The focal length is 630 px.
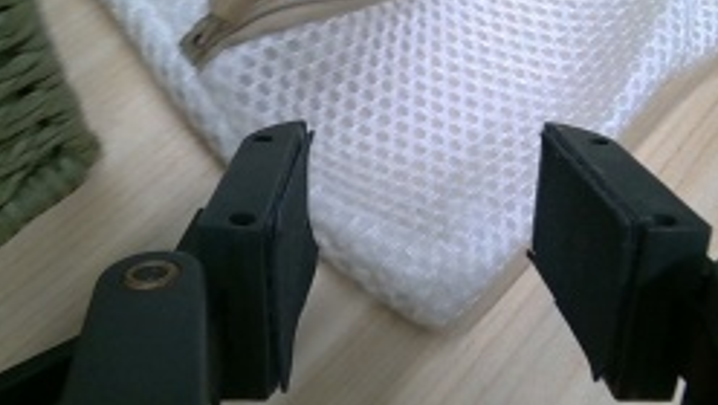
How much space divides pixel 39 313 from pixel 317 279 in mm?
53

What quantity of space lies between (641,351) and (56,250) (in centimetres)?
10.7

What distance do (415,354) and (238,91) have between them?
67 mm

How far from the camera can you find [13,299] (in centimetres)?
12.2

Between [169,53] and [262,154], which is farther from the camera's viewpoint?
[169,53]

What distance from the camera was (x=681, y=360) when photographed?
0.08 m

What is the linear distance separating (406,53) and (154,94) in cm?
5.9

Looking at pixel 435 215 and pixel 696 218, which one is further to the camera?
pixel 435 215

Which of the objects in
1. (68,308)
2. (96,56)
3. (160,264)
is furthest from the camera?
(96,56)

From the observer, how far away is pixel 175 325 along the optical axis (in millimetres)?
65

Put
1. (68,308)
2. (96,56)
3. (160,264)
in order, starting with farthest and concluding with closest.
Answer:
(96,56) > (68,308) > (160,264)

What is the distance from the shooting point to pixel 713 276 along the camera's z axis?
71mm

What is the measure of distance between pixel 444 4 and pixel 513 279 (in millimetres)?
70

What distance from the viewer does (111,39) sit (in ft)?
0.48

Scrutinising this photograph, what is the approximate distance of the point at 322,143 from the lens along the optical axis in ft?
0.45

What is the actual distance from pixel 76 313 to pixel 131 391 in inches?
2.88

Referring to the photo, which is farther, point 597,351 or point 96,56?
point 96,56

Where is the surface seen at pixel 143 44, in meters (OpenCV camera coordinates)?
(-0.049, -0.036, 0.143)

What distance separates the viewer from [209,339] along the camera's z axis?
6.8 centimetres

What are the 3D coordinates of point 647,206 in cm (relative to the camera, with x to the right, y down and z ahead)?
(3.6, 0.1, 7.7)

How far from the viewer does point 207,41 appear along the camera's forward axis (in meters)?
0.14

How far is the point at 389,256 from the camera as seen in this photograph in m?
0.13

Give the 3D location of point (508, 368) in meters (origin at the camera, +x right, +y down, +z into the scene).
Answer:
(0.031, 0.034, 0.130)
